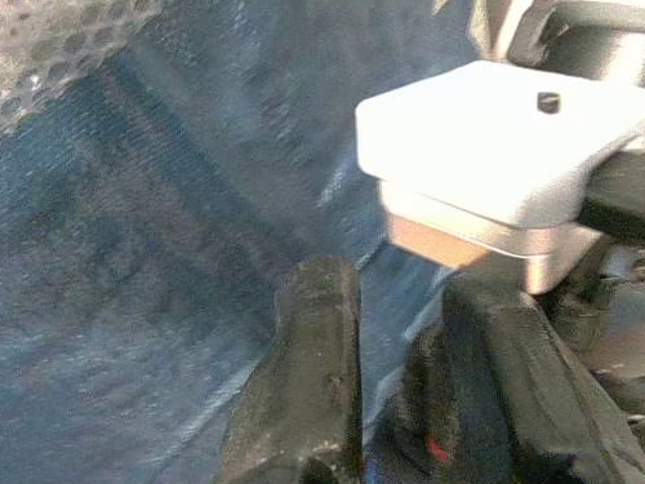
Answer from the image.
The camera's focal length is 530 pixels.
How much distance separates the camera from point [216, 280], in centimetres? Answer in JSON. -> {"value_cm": 26.0}
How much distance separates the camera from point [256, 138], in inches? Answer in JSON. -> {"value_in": 9.3}
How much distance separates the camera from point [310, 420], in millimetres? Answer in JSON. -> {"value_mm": 61}
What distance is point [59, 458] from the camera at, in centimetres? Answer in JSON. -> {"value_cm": 24.6}
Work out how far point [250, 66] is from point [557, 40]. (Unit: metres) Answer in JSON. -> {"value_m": 0.119}
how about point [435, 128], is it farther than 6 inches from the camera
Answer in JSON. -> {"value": false}
